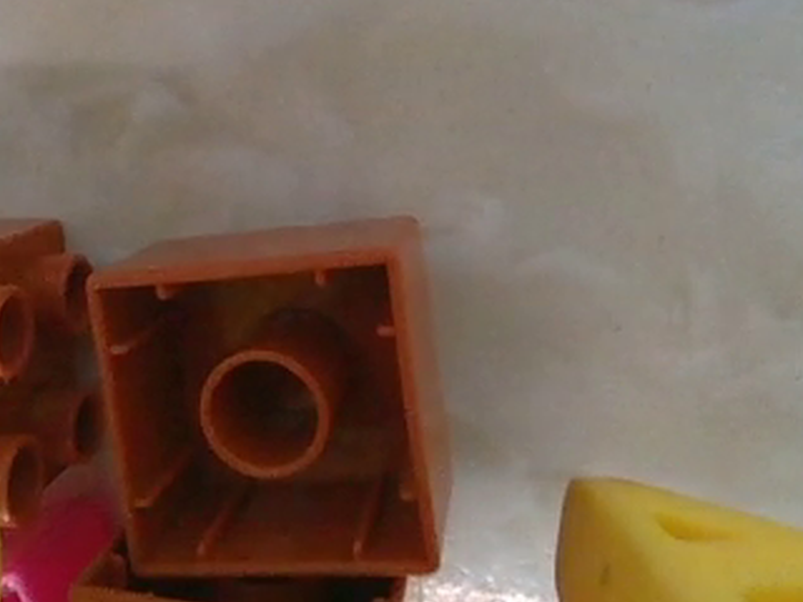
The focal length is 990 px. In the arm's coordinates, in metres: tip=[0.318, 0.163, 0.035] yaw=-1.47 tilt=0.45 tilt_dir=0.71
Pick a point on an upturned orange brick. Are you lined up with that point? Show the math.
Upturned orange brick: pixel (274, 410)
Spot straight below the gripper: (292, 507)
Offset right in the picture ≈ -0.004 m
Offset up in the picture ≈ 0.006 m
Picture right, in the arm's axes = (cos(yaw), sin(yaw)) = (cos(-1.47), sin(-1.47)) = (0.101, -0.995)
Picture up, in the arm's axes = (-sin(yaw), cos(yaw)) = (0.995, 0.101)
Move = offset right · picture right + offset up · picture up = -0.004 · (0.101, -0.995) + 0.006 · (0.995, 0.101) = (0.006, 0.005) m
Target = tip + move = (0.318, 0.163) + (0.006, 0.005) = (0.324, 0.168) m
Length of the move = √(0.006² + 0.005²) = 0.008 m
Lined up (within 0.02 m)? 0.008 < 0.02, so yes
